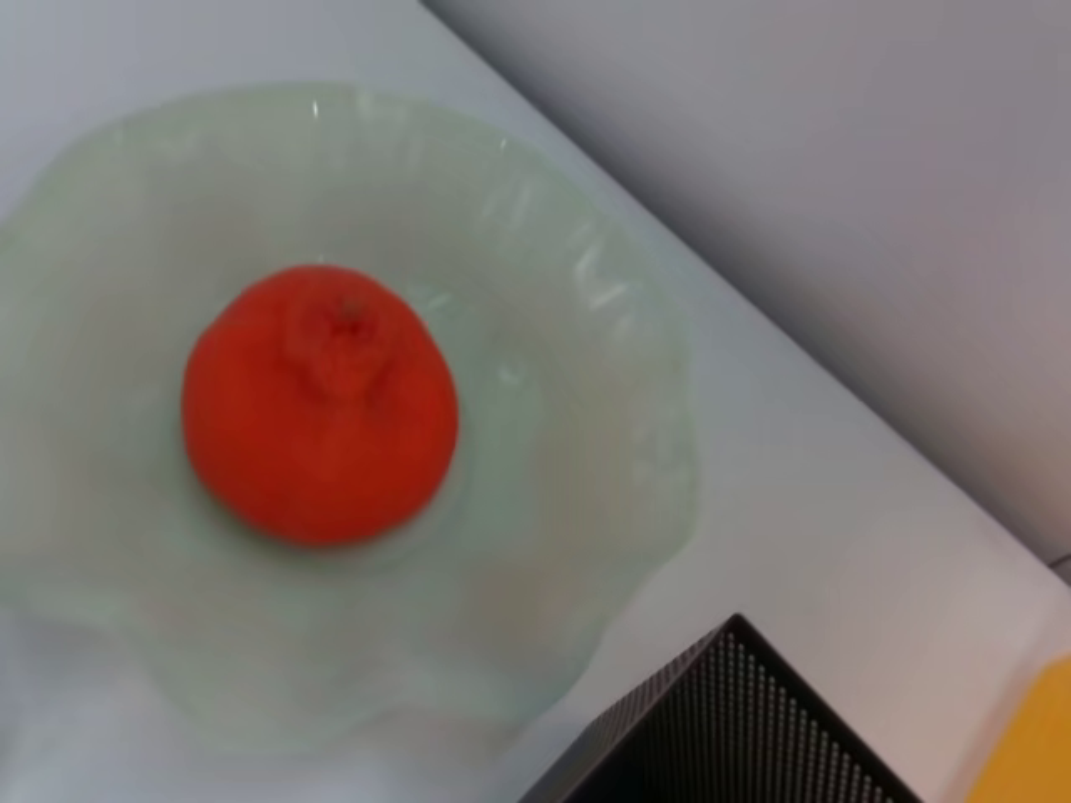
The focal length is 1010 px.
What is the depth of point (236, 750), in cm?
29.1
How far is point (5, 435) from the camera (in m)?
0.280
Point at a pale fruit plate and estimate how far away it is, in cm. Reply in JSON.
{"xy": [618, 435], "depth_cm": 35.1}
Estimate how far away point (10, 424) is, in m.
0.282
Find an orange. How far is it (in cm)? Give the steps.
Position in the image: (318, 402)
Edges: (222, 312), (420, 509)
Size in pixels = √((420 − 222)² + (509 − 312)²) = 279 px
Physical size ≈ 8.4 cm
Distance from the camera = focal length × physical size / size in pixels = 1010 × 8.4 / 279 = 30.4 cm
